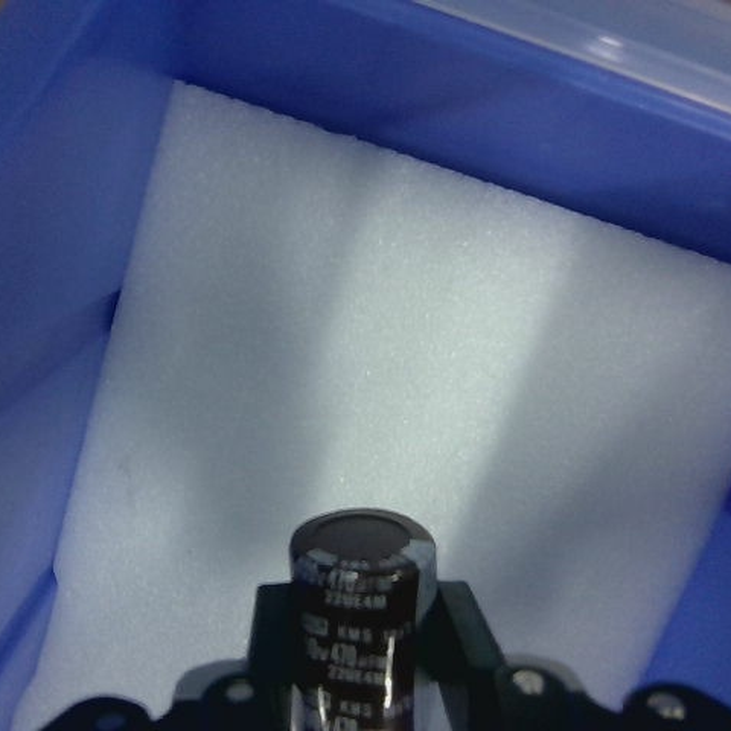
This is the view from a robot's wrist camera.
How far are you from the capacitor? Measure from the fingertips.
1.4 inches
